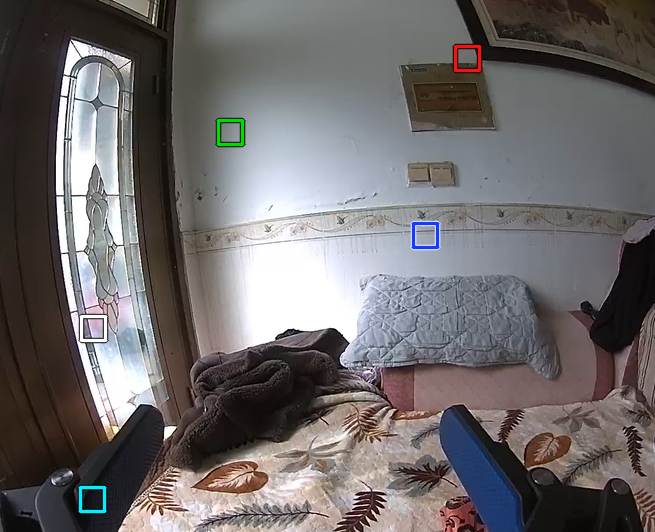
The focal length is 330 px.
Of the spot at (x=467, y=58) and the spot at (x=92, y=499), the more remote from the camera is the spot at (x=467, y=58).
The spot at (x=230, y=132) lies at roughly 132.4 cm from the camera.
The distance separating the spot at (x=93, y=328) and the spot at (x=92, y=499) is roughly 111.2 cm.
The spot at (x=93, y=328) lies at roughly 88.3 cm from the camera.
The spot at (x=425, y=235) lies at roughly 117.1 cm from the camera.
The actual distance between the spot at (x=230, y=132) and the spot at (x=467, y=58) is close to 105.7 cm.
